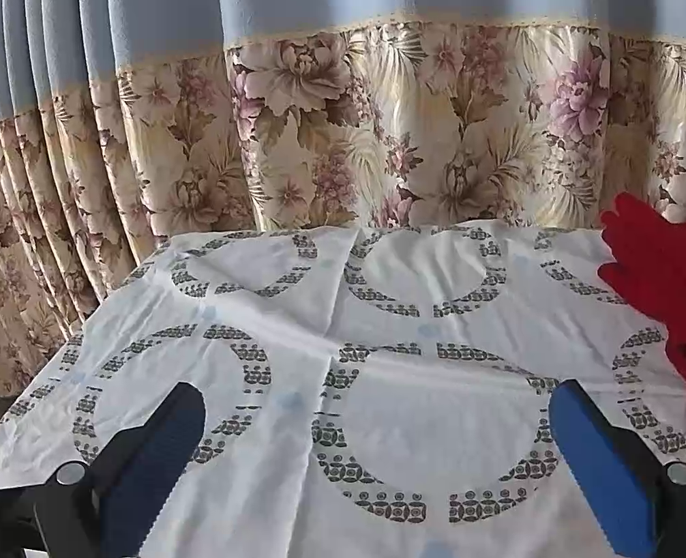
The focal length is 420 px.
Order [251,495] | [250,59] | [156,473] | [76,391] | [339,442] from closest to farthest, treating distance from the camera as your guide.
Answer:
1. [156,473]
2. [251,495]
3. [339,442]
4. [76,391]
5. [250,59]

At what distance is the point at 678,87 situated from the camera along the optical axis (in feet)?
1.290

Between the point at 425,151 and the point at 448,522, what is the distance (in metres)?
0.451

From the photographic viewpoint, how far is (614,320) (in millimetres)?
294

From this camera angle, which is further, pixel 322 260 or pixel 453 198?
pixel 453 198

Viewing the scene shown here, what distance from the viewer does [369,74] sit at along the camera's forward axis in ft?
1.706

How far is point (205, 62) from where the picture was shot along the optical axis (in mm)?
625

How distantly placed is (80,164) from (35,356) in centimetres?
83.0

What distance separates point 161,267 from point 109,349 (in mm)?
139

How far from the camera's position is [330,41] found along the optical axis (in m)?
0.567

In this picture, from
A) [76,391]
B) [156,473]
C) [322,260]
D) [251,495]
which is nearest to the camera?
[156,473]

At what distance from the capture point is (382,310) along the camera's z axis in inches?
14.01

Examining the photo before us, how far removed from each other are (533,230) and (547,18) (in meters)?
0.282

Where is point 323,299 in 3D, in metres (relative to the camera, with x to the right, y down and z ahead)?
(-0.018, 0.019, 0.381)

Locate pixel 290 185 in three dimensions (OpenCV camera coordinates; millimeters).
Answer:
(-85, -147, 654)

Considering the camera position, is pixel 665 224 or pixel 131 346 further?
pixel 131 346

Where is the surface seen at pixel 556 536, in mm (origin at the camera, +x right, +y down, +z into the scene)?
(105, 132, 163)

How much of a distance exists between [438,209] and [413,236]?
0.134 m

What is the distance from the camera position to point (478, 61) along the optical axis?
1.694 ft

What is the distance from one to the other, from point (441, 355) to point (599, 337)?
0.420 ft

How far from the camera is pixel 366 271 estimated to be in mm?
414

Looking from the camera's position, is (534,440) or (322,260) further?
(322,260)

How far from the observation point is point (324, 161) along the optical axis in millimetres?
664
